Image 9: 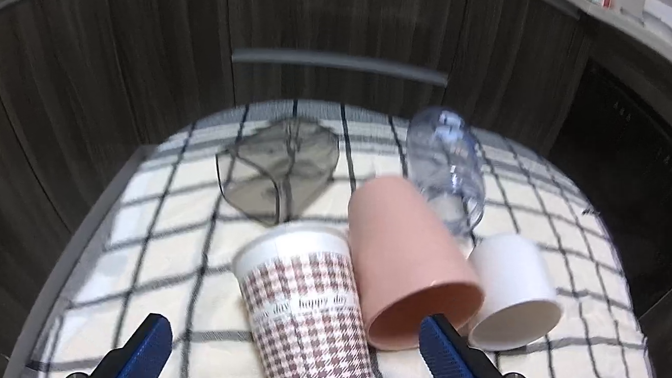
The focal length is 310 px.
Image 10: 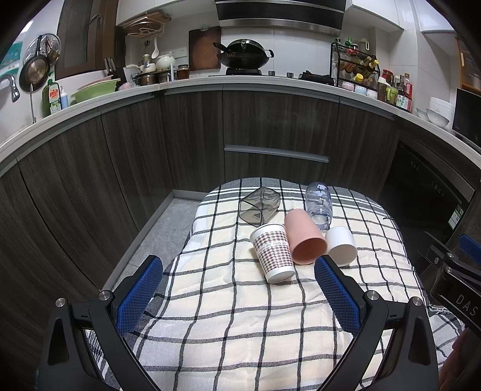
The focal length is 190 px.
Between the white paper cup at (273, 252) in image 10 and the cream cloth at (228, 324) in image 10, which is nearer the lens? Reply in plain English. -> Comparing how far the cream cloth at (228, 324) in image 10 and the white paper cup at (273, 252) in image 10 are from the camera, the nearer is the cream cloth.
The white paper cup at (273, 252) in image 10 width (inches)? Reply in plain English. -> A grasp on the white paper cup at (273, 252) in image 10 requires a jaw opening of about 2.3 in.
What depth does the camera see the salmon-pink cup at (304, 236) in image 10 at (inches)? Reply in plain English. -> Looking through the camera, the salmon-pink cup at (304, 236) in image 10 is about 12.4 in away.
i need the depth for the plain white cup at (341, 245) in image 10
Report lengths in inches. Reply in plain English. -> The distance between the lens and the plain white cup at (341, 245) in image 10 is 11.9 in.
